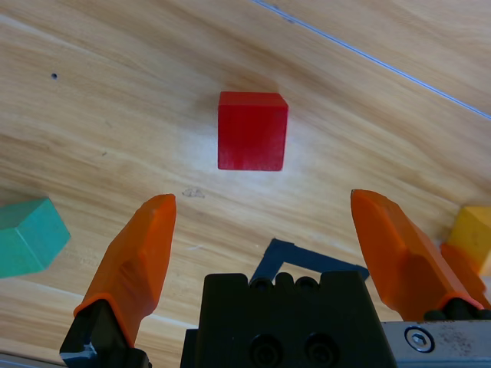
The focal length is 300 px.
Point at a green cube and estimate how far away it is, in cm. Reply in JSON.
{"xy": [28, 234], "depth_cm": 20.9}
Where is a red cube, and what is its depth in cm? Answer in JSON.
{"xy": [252, 130], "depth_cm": 17.2}
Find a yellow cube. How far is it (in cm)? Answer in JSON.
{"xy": [474, 235], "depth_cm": 23.4}
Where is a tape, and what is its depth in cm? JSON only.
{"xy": [281, 257], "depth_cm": 26.8}
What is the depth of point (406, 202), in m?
0.24
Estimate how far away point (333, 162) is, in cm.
22.8
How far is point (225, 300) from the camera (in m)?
0.07
